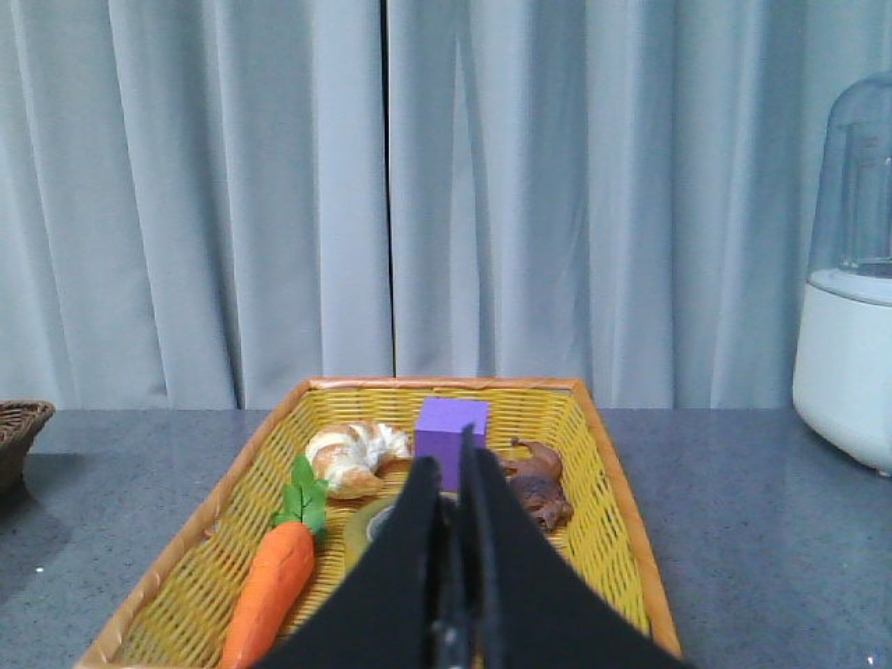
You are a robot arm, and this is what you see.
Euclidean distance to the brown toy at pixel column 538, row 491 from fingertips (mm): 445
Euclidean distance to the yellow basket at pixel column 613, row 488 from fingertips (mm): 390
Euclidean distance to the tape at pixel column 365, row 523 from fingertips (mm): 362
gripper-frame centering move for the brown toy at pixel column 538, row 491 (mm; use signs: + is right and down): (71, 247)
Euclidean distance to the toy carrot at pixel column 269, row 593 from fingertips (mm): 358
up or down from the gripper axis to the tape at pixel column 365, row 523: down
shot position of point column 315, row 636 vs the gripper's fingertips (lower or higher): lower
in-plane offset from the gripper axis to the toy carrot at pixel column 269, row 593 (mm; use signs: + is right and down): (-111, 239)
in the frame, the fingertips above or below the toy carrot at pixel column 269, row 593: above
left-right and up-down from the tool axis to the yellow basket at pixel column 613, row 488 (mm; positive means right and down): (114, 207)
